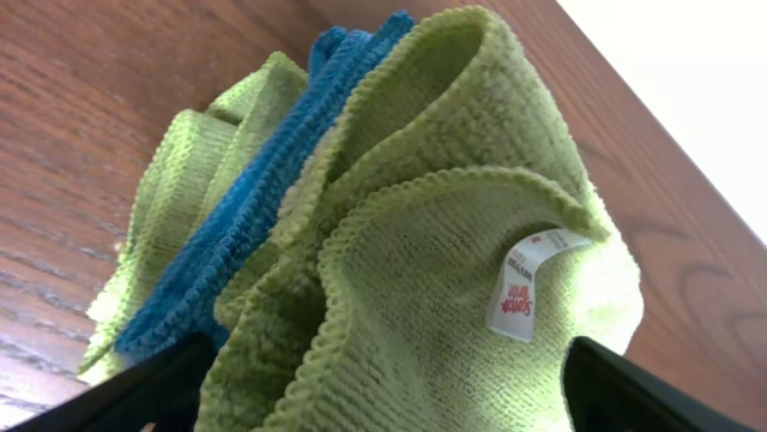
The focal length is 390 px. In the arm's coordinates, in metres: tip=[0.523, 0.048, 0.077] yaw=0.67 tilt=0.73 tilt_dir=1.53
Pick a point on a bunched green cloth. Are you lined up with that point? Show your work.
Bunched green cloth: at (456, 240)
Going straight down, the gripper lands at: (381, 354)
Error right in the picture ~ 0.014 m
Error up in the picture ~ 0.029 m
Picture right, in the arm's axes = (cos(yaw), sin(yaw)) = (cos(0.67), sin(0.67)) = (0.784, 0.621)
Picture up, in the arm's axes = (-sin(yaw), cos(yaw)) = (-0.621, 0.784)
Move = error right * picture right + error up * picture up = 0.014 * (0.784, 0.621) + 0.029 * (-0.621, 0.784) = (-0.007, 0.031) m
New position = tip + move = (0.523, 0.048) + (-0.007, 0.031) = (0.516, 0.079) m
Length of the move = sqrt((-0.007)**2 + 0.031**2) = 0.032 m
Lined up (within 0.02 m)? 0.032 >= 0.02, so no
